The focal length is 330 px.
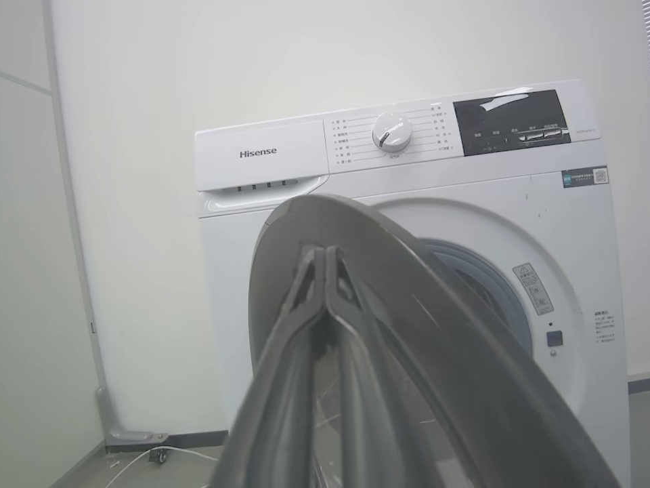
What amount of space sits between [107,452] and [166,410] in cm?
26.0

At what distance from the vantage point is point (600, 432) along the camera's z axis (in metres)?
0.462

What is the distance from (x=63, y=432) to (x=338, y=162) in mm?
1178

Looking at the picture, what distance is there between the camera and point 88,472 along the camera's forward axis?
1.080 metres

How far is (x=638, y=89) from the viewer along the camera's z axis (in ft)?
3.083

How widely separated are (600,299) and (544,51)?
896 millimetres

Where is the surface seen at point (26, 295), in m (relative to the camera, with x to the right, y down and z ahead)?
(-0.840, 0.146, 0.943)

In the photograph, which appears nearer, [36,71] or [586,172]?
[586,172]

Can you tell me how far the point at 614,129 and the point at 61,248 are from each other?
1.794m

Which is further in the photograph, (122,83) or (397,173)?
(122,83)

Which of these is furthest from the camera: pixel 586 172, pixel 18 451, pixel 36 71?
pixel 36 71

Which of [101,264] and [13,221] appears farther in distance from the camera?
[101,264]

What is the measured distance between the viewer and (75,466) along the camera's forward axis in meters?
1.024

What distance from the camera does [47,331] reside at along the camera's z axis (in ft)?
3.271

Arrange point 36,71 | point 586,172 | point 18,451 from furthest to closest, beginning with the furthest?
1. point 36,71
2. point 18,451
3. point 586,172

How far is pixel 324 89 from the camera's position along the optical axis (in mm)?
1035

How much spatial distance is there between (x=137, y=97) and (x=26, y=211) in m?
0.475

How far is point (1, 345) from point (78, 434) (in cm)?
39.5

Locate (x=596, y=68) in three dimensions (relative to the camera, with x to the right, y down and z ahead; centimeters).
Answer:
(84.9, -55.1, 94.8)

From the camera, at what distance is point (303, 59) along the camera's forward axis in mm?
1032

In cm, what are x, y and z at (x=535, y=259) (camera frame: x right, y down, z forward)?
(31.0, 2.3, 47.1)

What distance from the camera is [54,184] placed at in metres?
1.066

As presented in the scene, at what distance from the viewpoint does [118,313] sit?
3.789 feet
